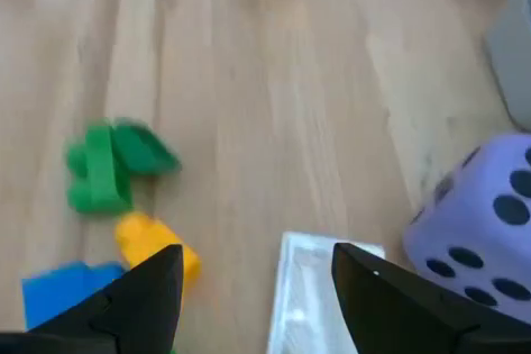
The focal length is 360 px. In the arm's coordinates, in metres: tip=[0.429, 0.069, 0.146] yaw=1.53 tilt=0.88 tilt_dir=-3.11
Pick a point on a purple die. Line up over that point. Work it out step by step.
Purple die: at (493, 233)
Going straight down, the gripper lands at: (256, 333)
Offset right in the image: about 0.116 m
Offset up in the image: about 0.033 m
Image right, in the arm's axes = (cos(yaw), sin(yaw)) = (cos(1.53), sin(1.53)) = (0.041, 0.999)
Image up, in the arm's axes = (-sin(yaw), cos(yaw)) = (-0.999, 0.041)
Move = offset right * image right + offset up * image up = 0.116 * (0.041, 0.999) + 0.033 * (-0.999, 0.041) = (-0.028, 0.117) m
Target = tip + move = (0.429, 0.069) + (-0.028, 0.117) = (0.401, 0.186) m
Distance to move = sqrt((-0.028)^2 + 0.117^2) = 0.120 m
Lined up to begin with (within 0.02 m)? 0.120 >= 0.02, so no
